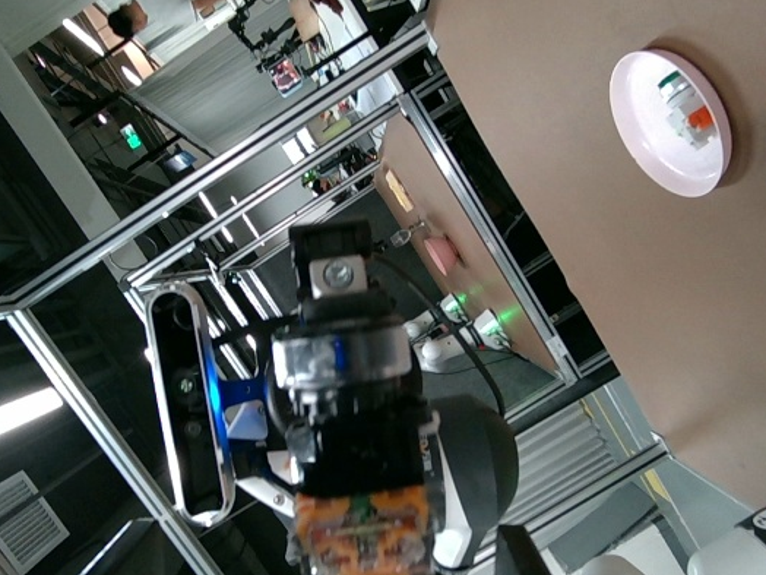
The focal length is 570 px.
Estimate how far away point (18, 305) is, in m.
1.30
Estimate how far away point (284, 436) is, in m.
0.27
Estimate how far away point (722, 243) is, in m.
0.70
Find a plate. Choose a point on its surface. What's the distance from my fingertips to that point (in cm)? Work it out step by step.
Where the fingertips would meet: pixel (333, 536), depth ~ 16.4 cm
Plate: pixel (690, 170), depth ~ 66.1 cm
Forward = object depth - fingertip depth = 66.1 - 16.4 = 49.7 cm
Right of the fingertips ~ 38.8 cm
Down from the fingertips ~ -24.8 cm
Total distance = sqrt(forward**2 + right**2 + down**2) = sqrt(49.7**2 + 38.8**2 + (-24.8)**2) = 67.8 cm
